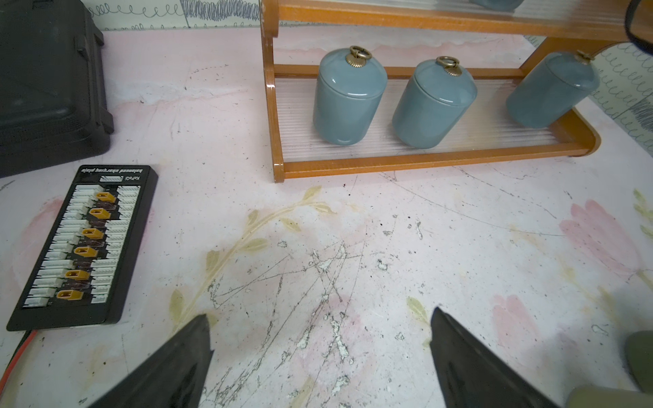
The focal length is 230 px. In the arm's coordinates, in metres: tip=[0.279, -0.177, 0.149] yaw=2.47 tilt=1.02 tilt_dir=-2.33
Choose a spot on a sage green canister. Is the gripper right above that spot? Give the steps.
Sage green canister: pixel (563, 78)
Spot straight below the gripper: (302, 338)
Error right in the image ~ 0.331 m
Error up in the image ~ 0.279 m
Image right, in the arm's axes = (cos(yaw), sin(yaw)) = (cos(2.47), sin(2.47)) = (-0.783, 0.622)
Image up, in the arm's axes = (-sin(yaw), cos(yaw)) = (-0.622, -0.783)
Move = error right * image right + error up * image up = 0.331 * (-0.783, 0.622) + 0.279 * (-0.622, -0.783) = (-0.433, -0.013) m
New position = tip + move = (0.279, -0.177) + (-0.433, -0.013) = (-0.154, -0.190) m
Length of the move = sqrt((-0.433)**2 + (-0.013)**2) = 0.433 m
Lined up (within 0.02 m)? 0.433 >= 0.02, so no
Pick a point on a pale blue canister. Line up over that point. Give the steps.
Pale blue canister: pixel (352, 78)
Spot straight below the gripper: (302, 338)
Error right in the image ~ 0.035 m
Error up in the image ~ 0.209 m
Image right, in the arm's axes = (cos(yaw), sin(yaw)) = (cos(2.47), sin(2.47)) = (-0.783, 0.622)
Image up, in the arm's axes = (-sin(yaw), cos(yaw)) = (-0.622, -0.783)
Move = error right * image right + error up * image up = 0.035 * (-0.783, 0.622) + 0.209 * (-0.622, -0.783) = (-0.157, -0.142) m
New position = tip + move = (0.279, -0.177) + (-0.157, -0.142) = (0.122, -0.319) m
Length of the move = sqrt((-0.157)**2 + (-0.142)**2) = 0.212 m
Lined up before moving (within 0.02 m)? 0.212 >= 0.02, so no
